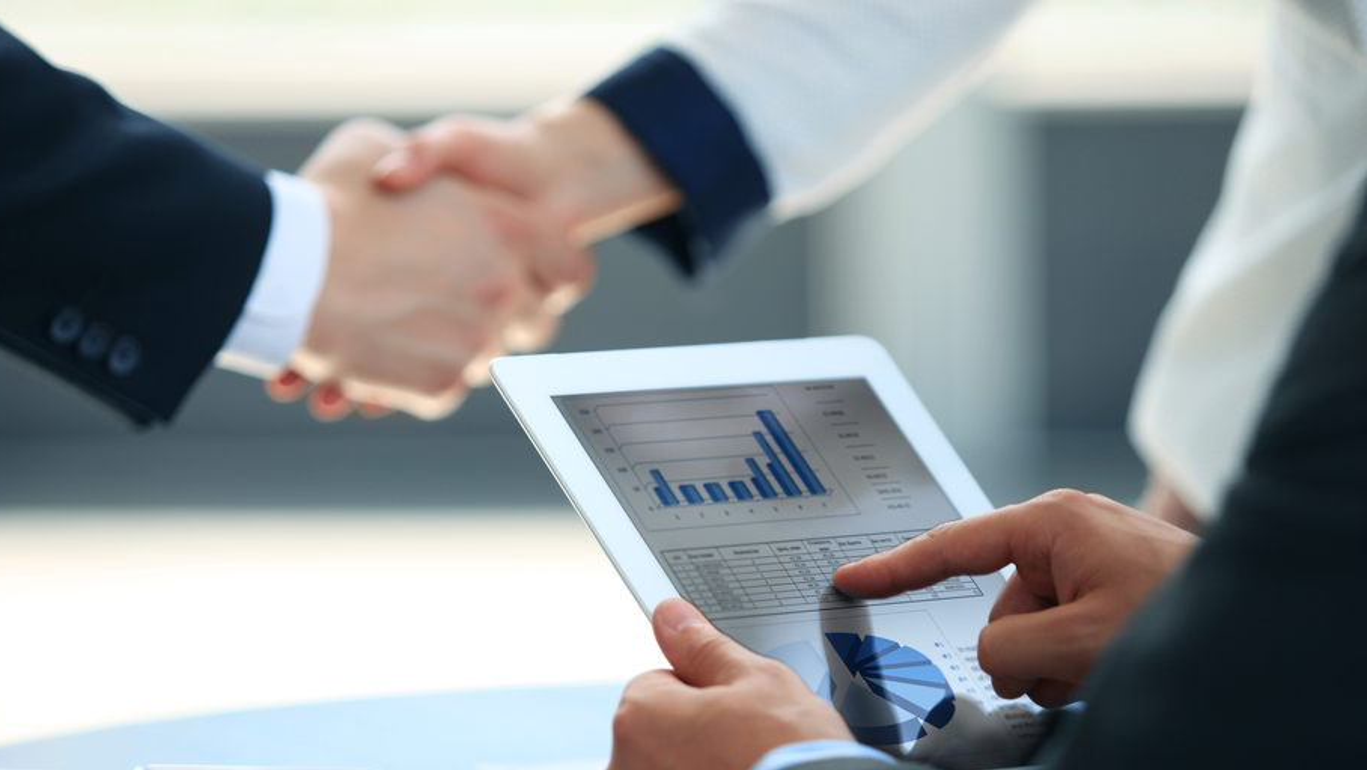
Where along the depth axis is the tablet computer seen at (785, 517), counting from the camera, in inches? Return JSON.
Answer: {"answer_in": 32.0}
How far is the tablet computer seen at (785, 517) located from the surface at (1357, 493), in inches? Return JSON.
Answer: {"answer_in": 12.9}
how far the surface at (774, 609) from the surface at (893, 412)
(in inches) Return JSON.
Answer: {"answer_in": 6.0}
